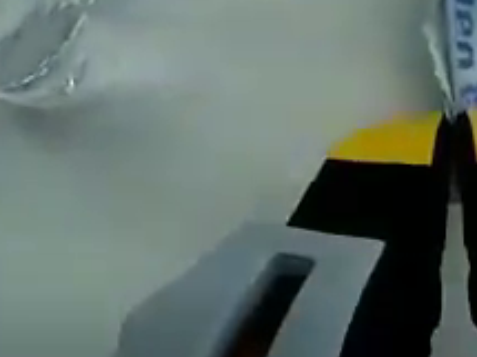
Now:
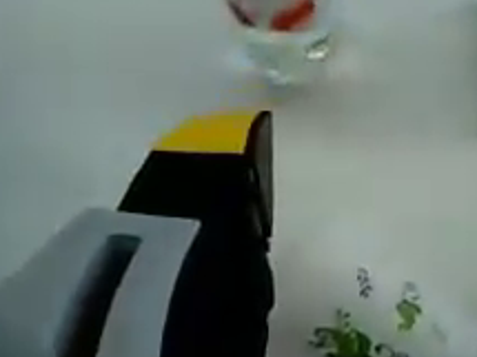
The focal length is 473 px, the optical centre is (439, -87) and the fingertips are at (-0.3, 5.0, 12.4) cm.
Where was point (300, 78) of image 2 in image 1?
[65, 95]
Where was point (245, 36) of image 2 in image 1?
out of view
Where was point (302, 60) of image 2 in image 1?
[40, 73]
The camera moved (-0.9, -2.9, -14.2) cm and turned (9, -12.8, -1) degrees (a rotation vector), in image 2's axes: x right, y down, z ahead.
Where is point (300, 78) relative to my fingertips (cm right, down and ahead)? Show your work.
Match in image 1: (65, 95)
Lens distortion: too large to triangulate
Depth ≈ 24.2 cm
Right of the camera ≈ -7.7 cm
Down from the camera ≈ 9.2 cm
From the fingertips = (right, down, depth) − fingertips = (-7.7, 9.2, 24.2) − (-0.3, 5.0, 12.4) = (-7.4, 4.2, 11.8) cm
Between the fingers? no
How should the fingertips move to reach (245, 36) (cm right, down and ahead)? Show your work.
Match in image 1: out of view, so can't triangulate
Depth ≈ 20.9 cm
Right of the camera ≈ -9.4 cm
Down from the camera ≈ 6.0 cm
From the fingertips = (right, down, depth) − fingertips = (-9.4, 6.0, 20.9) − (-0.3, 5.0, 12.4) = (-9.1, 1.0, 8.5) cm
Between the fingers? no
